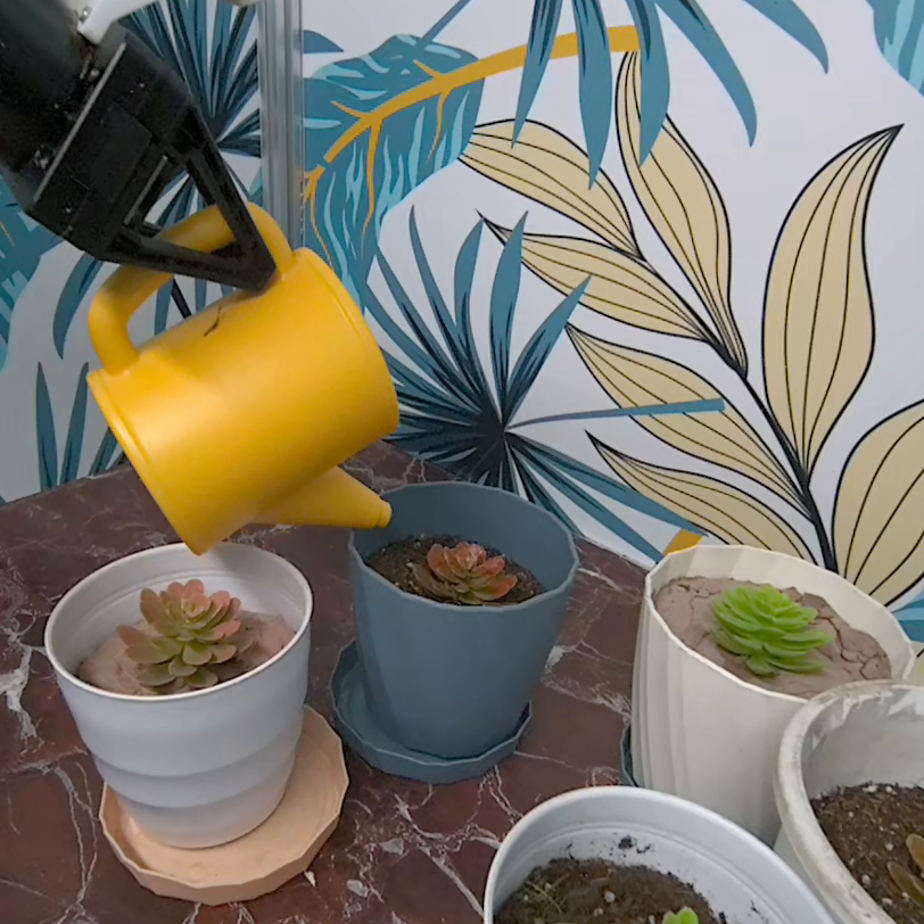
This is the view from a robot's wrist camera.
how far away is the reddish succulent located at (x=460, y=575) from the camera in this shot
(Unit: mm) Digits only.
456
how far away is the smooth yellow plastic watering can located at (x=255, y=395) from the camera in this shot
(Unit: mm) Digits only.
309
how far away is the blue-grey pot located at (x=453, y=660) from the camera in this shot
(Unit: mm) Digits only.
418
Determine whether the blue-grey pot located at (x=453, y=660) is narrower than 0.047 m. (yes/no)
no
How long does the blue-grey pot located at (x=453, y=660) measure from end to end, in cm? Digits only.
17
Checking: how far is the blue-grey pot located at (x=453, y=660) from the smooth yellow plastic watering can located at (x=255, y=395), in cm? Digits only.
18
